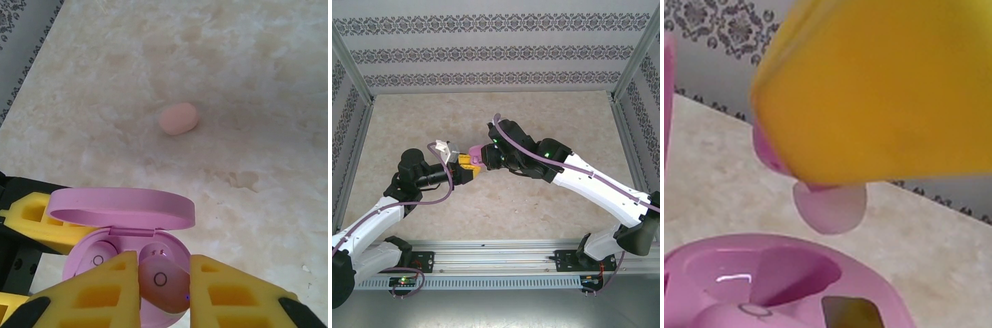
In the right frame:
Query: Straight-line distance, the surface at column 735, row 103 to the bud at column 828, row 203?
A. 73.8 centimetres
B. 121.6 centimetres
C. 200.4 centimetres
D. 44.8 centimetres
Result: A
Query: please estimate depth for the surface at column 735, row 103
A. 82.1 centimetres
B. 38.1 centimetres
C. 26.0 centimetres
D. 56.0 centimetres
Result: A
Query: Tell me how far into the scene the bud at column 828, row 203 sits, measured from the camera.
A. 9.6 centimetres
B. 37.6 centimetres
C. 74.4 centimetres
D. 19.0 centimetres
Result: A
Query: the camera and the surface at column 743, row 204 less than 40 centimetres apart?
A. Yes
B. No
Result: B
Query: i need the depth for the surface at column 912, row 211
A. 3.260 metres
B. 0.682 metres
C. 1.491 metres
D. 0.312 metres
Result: B
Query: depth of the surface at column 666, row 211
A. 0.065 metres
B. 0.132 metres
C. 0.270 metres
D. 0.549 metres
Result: D
